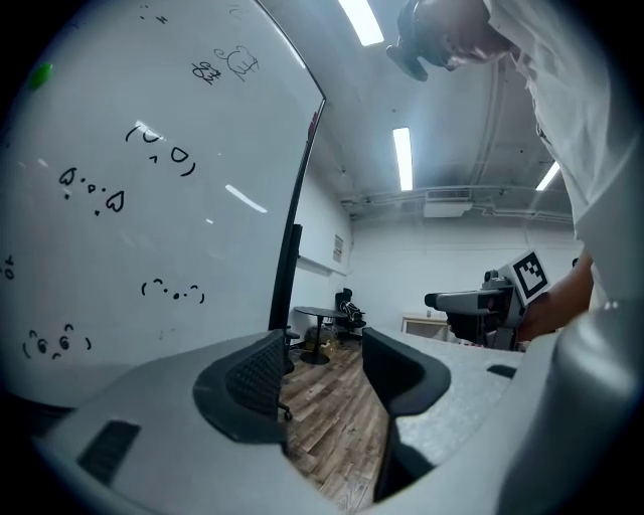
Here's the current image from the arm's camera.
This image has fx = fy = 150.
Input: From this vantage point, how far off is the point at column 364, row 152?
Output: Looks like 2.318 m.
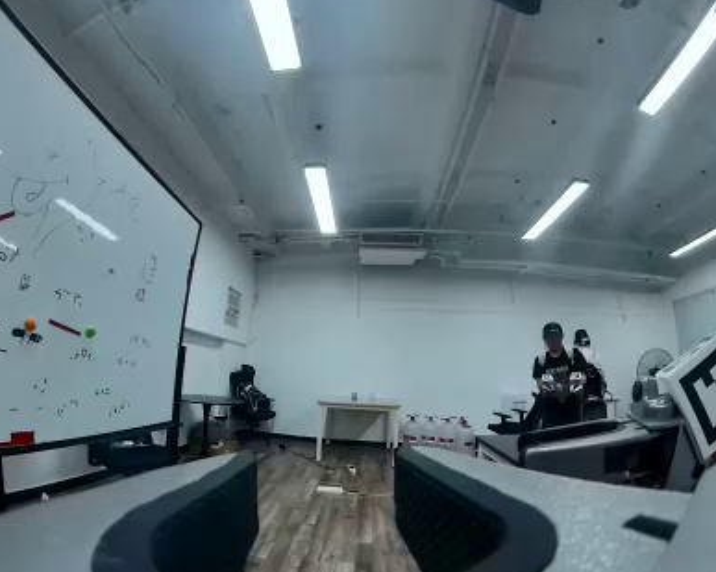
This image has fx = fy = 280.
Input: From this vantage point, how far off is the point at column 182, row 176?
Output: Looks like 2.627 m.
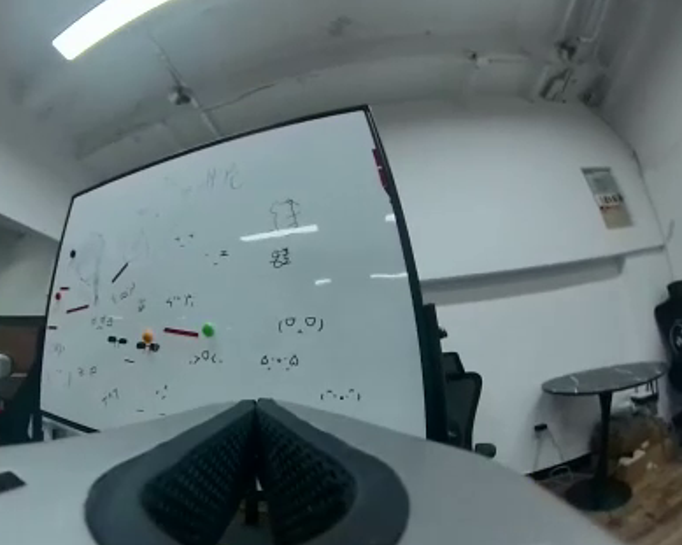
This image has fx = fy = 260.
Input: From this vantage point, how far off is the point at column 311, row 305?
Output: Looks like 0.569 m.
